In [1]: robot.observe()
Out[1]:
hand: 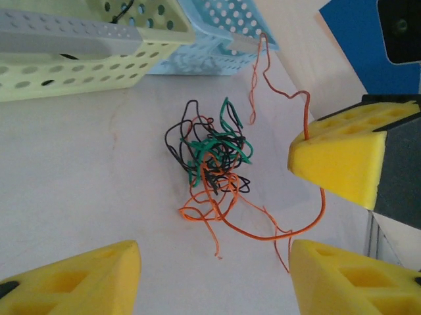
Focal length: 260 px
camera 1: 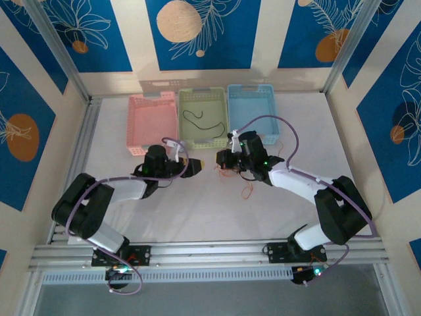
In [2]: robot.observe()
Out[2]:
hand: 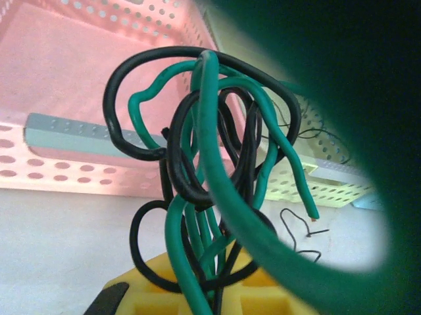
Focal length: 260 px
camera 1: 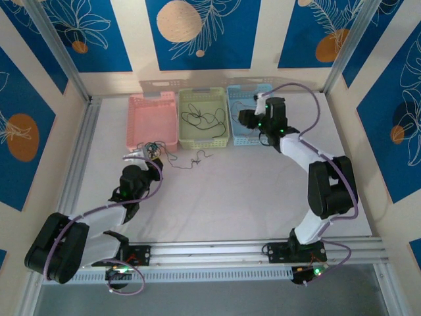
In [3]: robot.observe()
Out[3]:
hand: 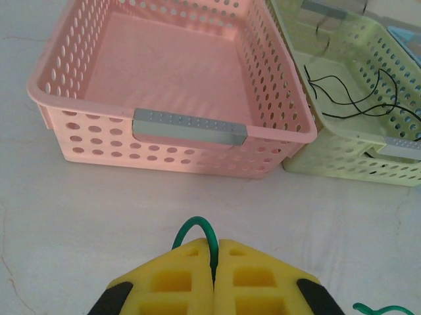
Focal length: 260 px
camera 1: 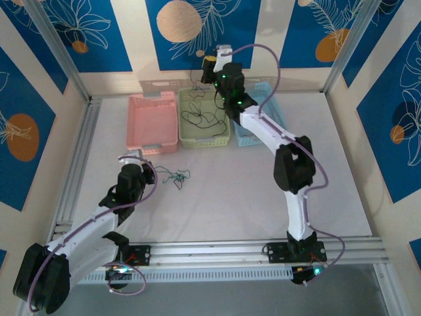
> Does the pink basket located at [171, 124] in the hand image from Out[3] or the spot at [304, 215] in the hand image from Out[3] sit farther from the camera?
the spot at [304, 215] in the hand image from Out[3]
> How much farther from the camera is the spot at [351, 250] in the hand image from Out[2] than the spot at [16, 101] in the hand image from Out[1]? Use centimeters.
13.5 centimeters
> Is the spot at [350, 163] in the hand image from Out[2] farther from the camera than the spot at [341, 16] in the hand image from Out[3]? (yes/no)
no
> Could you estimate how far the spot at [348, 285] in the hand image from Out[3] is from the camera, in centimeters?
~22.8 centimeters
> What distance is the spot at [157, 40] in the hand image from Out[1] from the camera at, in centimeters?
~16.6 centimeters
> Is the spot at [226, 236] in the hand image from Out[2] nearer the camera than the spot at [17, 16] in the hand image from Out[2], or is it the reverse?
the spot at [226, 236] in the hand image from Out[2]
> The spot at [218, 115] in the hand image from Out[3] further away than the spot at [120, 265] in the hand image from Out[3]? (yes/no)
yes
